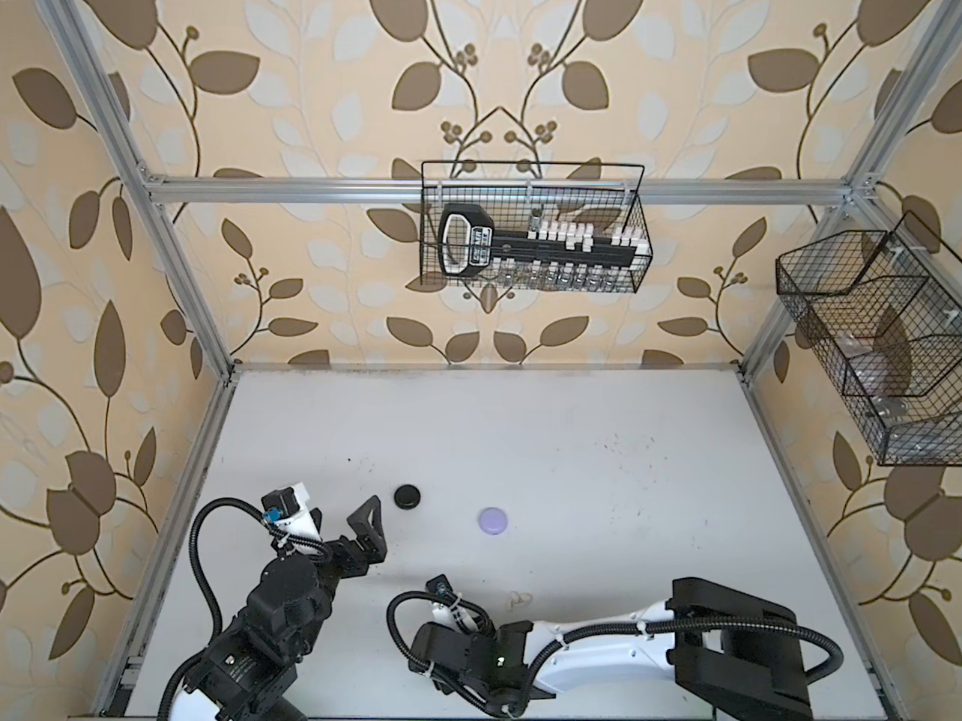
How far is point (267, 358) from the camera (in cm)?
125.4
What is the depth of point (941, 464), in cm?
77.5
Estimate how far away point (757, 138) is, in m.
0.859
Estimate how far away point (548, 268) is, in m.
0.878
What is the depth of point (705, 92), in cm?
83.3
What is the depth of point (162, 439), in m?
1.020
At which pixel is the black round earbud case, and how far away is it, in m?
(407, 496), 1.010 m
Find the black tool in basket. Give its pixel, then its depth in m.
(469, 245), 0.852 m
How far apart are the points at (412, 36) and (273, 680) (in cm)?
84.7
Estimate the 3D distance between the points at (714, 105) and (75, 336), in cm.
101.3
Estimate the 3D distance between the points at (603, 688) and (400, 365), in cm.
84.9
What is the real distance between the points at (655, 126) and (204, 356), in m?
0.978
